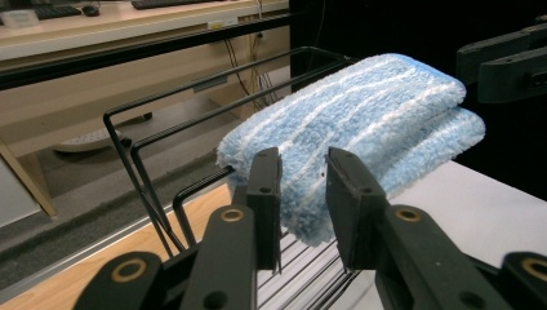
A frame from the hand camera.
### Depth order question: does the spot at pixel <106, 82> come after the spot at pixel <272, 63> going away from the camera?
Nope.

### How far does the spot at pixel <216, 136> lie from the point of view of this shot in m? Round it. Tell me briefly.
The depth of the spot at pixel <216, 136> is 1.8 m.

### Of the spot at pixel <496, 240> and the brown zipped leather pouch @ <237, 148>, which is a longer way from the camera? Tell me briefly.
I don't see a brown zipped leather pouch.

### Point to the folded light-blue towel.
<360, 122>

